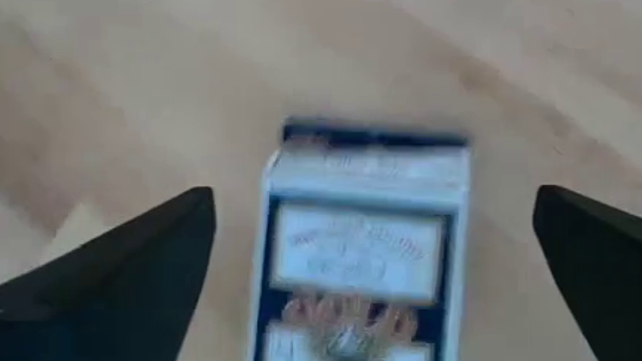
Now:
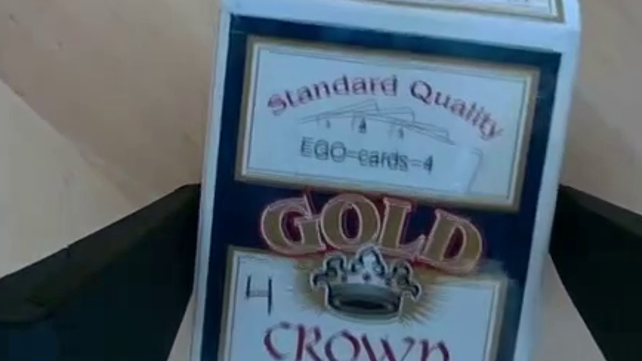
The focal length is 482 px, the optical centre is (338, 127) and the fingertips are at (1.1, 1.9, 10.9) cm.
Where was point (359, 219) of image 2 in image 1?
[342, 308]
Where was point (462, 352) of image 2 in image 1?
out of view
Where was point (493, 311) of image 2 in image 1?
out of view
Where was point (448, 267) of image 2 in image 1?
[396, 338]
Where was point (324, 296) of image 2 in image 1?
[323, 355]
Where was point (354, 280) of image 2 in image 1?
[340, 345]
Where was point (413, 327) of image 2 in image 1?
out of view
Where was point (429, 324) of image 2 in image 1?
out of view
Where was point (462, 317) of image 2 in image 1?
out of view
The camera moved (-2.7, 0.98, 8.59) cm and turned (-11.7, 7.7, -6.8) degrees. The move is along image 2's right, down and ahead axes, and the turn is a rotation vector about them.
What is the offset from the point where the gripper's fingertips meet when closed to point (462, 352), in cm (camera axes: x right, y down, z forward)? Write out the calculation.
In image 1: out of view, so can't triangulate
Depth by eye ≈ 9.2 cm
Right of the camera = (x - centre x) × depth / focal length = (462 - 338) × 9.2 / 482 = 2.4 cm
Down from the camera = (y - centre y) × depth / focal length = (352 - 127) × 9.2 / 482 = 4.3 cm
Offset = (right, down, depth) - fingertips = (2.4, 4.3, 9.2) - (1.1, 1.9, 10.9) = (1.3, 2.4, -1.7) cm
If I closed now, would that point be between the fingertips? maybe
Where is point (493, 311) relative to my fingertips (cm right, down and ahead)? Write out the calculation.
In image 1: out of view, so can't triangulate
Depth by eye ≈ 9.1 cm
Right of the camera = (x - centre x) × depth / focal length = (493 - 338) × 9.1 / 482 = 2.9 cm
Down from the camera = (y - centre y) × depth / focal length = (311 - 127) × 9.1 / 482 = 3.5 cm
Offset = (right, down, depth) - fingertips = (2.9, 3.5, 9.1) - (1.1, 1.9, 10.9) = (1.8, 1.6, -1.8) cm
If I closed now, would that point be between the fingertips? yes
